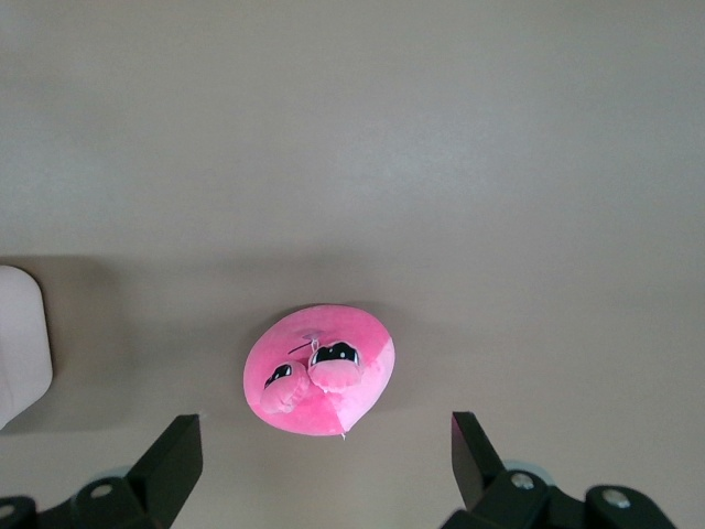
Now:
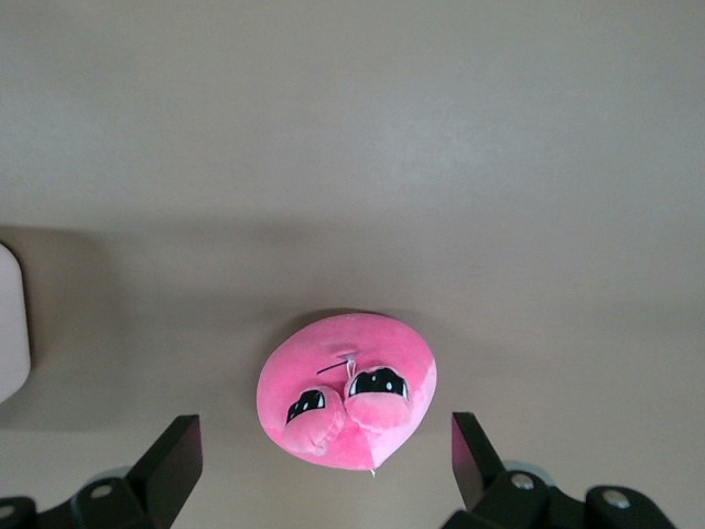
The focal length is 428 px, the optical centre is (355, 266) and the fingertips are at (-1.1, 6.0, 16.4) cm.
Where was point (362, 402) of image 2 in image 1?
[321, 369]
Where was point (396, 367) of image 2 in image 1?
[351, 342]
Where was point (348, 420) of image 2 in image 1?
[312, 385]
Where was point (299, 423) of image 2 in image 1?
[271, 389]
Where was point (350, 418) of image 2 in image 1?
[313, 383]
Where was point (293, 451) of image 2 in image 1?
[269, 413]
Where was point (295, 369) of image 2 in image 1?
[271, 352]
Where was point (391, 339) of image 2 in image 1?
[350, 323]
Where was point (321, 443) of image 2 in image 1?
[288, 401]
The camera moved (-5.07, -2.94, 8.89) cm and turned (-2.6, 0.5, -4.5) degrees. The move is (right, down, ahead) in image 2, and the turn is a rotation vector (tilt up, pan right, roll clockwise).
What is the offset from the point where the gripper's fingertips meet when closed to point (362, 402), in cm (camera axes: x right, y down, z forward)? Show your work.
Match in image 1: (321, 369)
Lens distortion: small
Without the rotation = (321, 369) rotated by (2.6, -0.5, 4.5) degrees = (310, 346)
Disparity in y = 346 - 402 = -56 px
Pixels from centre = 346 - 266 = 80 px
Depth = (focal length * move down - pixels from centre * move ahead) / disparity = (428 * (-2.94) - 80 * 8.89) / (-56) = (-1258.32 - 711.2) / (-56) = -1969.52 / (-56) = 35.2 cm
Right of the camera = (x - centre x) * depth / focal length = (362 - 355) * 35.2 / 428 = 0.6 cm
Down from the camera = (y - centre y) * depth / focal length = (402 - 266) * 35.2 / 428 = 11.2 cm
Offset = (right, down, depth) - fingertips = (0.6, 11.2, 35.2) - (-1.1, 6.0, 16.4) = (1.7, 5.2, 18.8) cm
Between the fingers? no
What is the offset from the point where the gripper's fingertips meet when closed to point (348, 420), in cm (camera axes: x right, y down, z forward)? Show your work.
Match in image 1: (312, 385)
Lens distortion: small
Without the rotation = (312, 385) rotated by (2.6, -0.5, 4.5) degrees = (300, 361)
Disparity in y = 361 - 420 = -59 px
Pixels from centre = 361 - 266 = 95 px
Depth = (focal length * move down - pixels from centre * move ahead) / disparity = (428 * (-2.94) - 95 * 8.89) / (-59) = (-1258.32 - 844.55) / (-59) = -2102.87 / (-59) = 35.6 cm
Right of the camera = (x - centre x) * depth / focal length = (348 - 355) * 35.6 / 428 = -0.6 cm
Down from the camera = (y - centre y) * depth / focal length = (420 - 266) * 35.6 / 428 = 12.8 cm
Offset = (right, down, depth) - fingertips = (-0.6, 12.8, 35.6) - (-1.1, 6.0, 16.4) = (0.5, 6.8, 19.2) cm
Between the fingers? no
